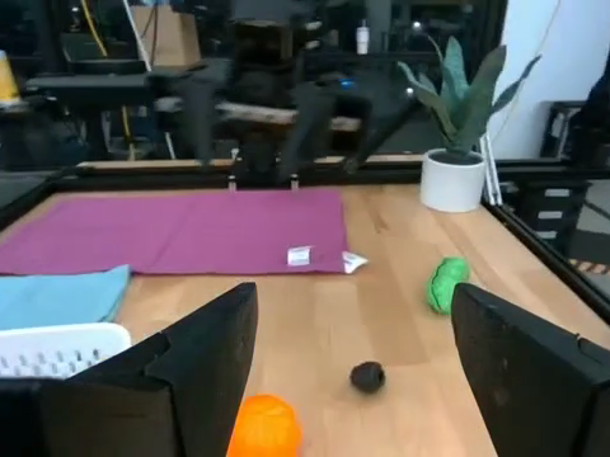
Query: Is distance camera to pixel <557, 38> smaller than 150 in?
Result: yes
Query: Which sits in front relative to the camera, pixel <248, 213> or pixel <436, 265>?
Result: pixel <436, 265>
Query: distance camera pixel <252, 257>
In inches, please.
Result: roughly 19.9 in
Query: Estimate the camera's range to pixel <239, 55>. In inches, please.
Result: roughly 13.2 in
